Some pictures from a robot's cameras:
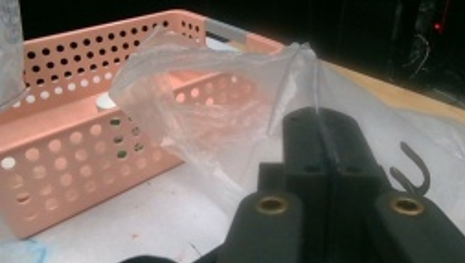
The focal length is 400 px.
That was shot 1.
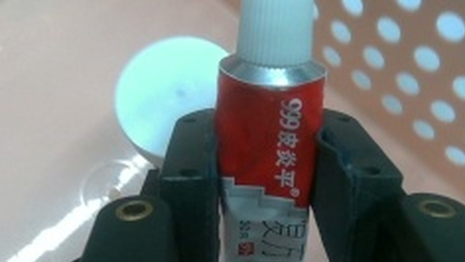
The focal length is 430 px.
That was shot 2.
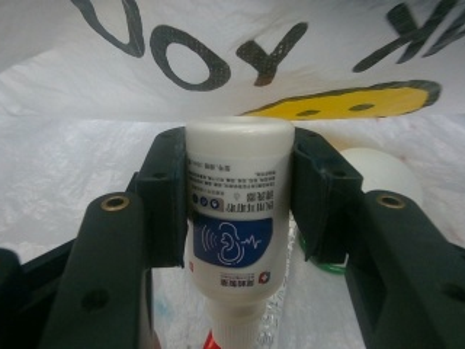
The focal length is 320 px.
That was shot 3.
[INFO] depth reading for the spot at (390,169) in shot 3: 20.8 cm
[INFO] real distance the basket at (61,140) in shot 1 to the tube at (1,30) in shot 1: 8.0 cm
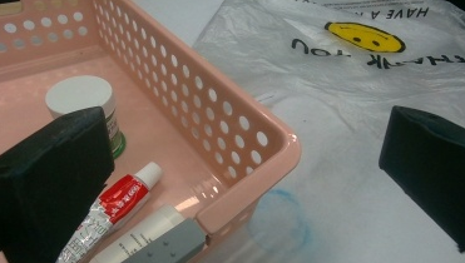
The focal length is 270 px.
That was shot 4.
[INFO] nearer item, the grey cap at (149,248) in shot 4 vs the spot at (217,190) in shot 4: the grey cap at (149,248) in shot 4
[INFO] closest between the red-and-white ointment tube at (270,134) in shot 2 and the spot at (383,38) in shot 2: the red-and-white ointment tube at (270,134) in shot 2
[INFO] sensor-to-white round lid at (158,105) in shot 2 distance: 12.9 cm
